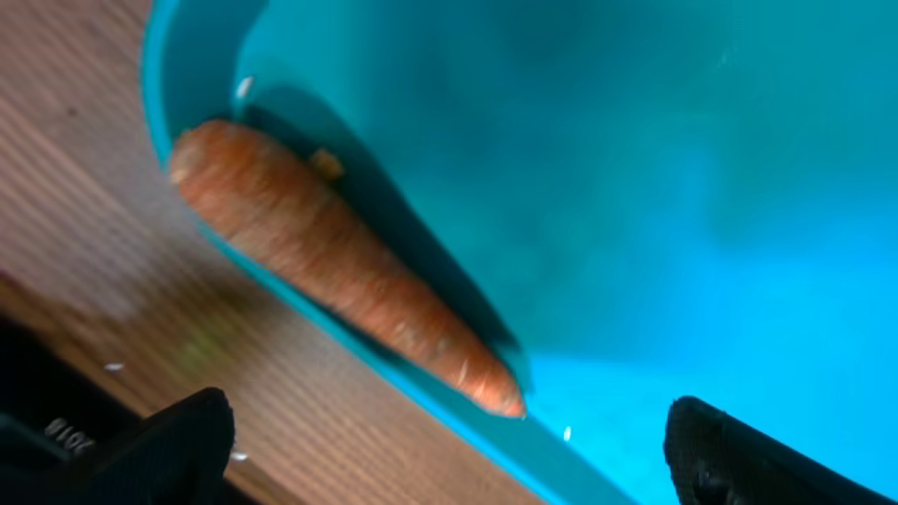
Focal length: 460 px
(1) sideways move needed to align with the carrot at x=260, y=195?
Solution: Something like 0.044 meters left.
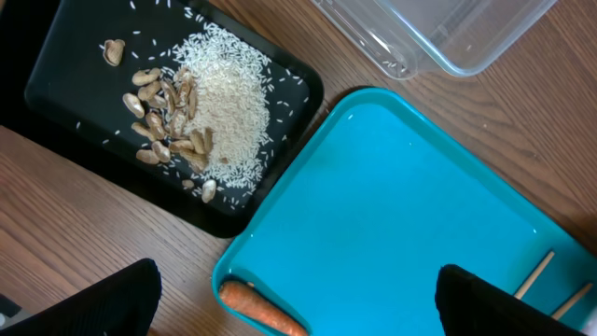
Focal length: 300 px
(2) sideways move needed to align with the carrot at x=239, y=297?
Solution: Something like 0.066 meters left.
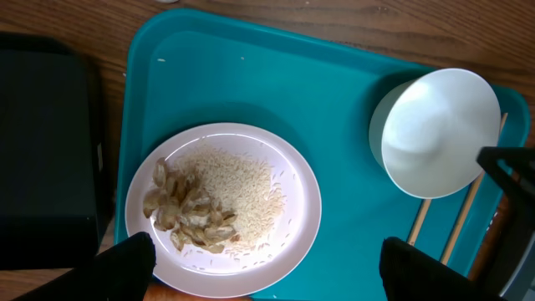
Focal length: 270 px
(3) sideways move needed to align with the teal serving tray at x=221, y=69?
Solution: Something like 0.041 meters left.
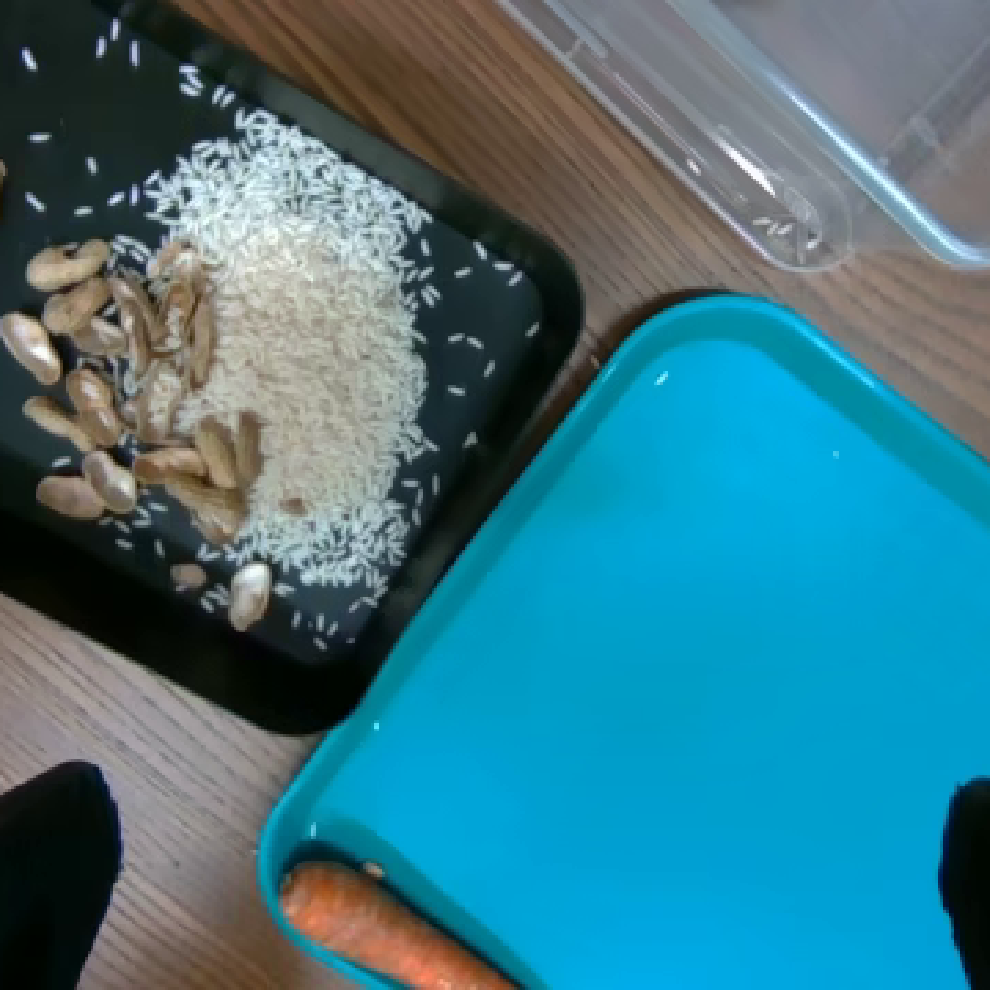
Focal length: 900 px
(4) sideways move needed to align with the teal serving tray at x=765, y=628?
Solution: Something like 0.089 meters right.
